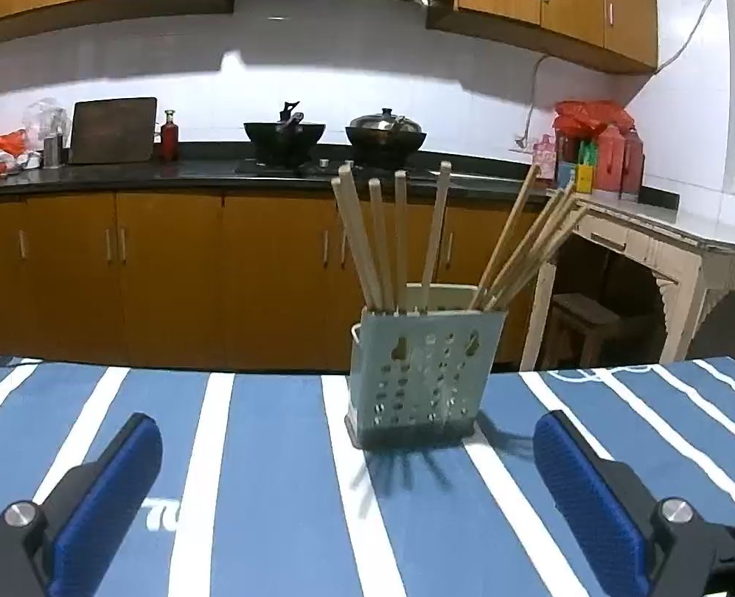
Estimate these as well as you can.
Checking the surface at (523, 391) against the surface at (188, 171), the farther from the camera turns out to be the surface at (188, 171).
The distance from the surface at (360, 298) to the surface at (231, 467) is 1.3m.
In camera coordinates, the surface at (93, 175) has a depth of 1.4m.
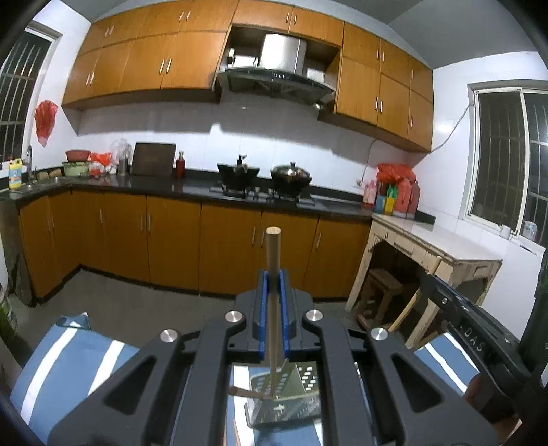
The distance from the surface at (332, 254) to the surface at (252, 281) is 0.6m.
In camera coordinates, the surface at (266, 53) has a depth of 1.2m.
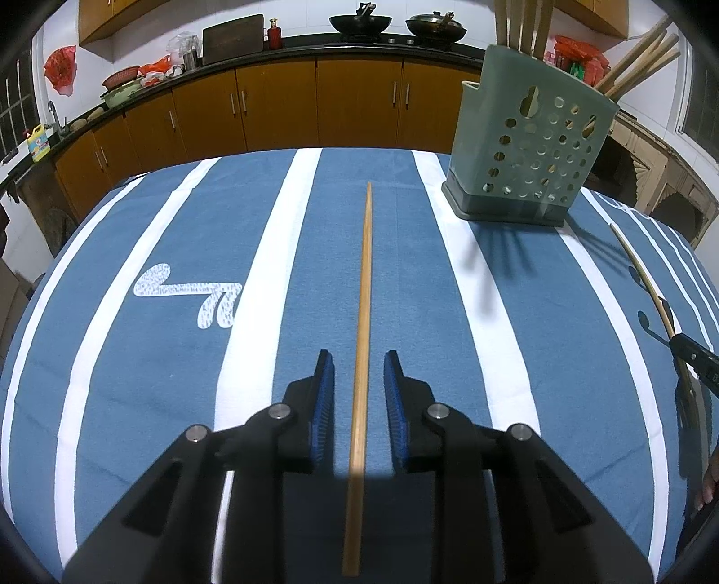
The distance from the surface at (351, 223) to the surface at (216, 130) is 1.4m.
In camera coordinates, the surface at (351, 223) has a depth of 0.2m.
